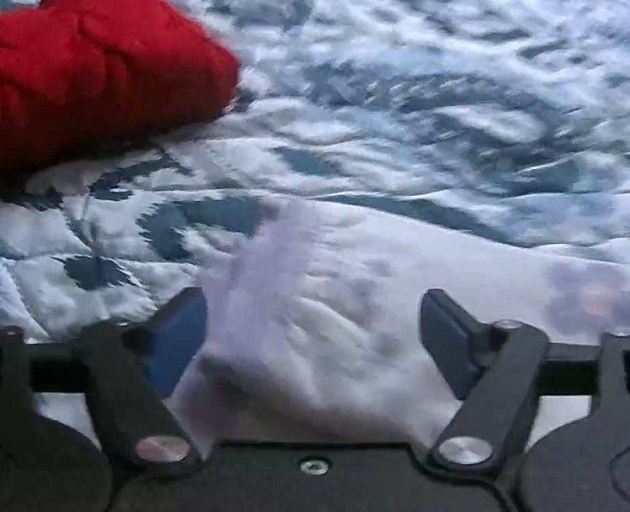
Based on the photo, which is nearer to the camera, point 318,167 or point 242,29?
point 318,167

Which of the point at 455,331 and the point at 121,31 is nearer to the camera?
the point at 455,331

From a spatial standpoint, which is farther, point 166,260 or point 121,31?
point 121,31

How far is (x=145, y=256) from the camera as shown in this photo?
21.6cm

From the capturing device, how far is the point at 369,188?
269mm

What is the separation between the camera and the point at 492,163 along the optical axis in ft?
0.993

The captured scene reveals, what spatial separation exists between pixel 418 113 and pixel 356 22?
0.134 meters

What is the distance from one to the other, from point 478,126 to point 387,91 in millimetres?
67

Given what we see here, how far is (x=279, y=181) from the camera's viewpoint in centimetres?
25.9

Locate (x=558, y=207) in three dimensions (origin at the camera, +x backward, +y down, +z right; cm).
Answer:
(-28.6, -2.6, 14.8)

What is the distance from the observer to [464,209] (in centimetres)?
27.2

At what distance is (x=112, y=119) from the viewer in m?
0.241

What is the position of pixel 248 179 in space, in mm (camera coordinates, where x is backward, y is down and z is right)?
(-256, -38, -34)

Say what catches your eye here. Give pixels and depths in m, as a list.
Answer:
- folded red garment [64,68]: 0.218 m
- blue-and-white quilt [380,47]: 0.379 m

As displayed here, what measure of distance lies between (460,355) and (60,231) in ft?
0.610

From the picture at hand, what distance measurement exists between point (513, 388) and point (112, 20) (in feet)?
0.891

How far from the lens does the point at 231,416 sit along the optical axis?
16.4 centimetres

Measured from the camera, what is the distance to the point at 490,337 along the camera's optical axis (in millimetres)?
99
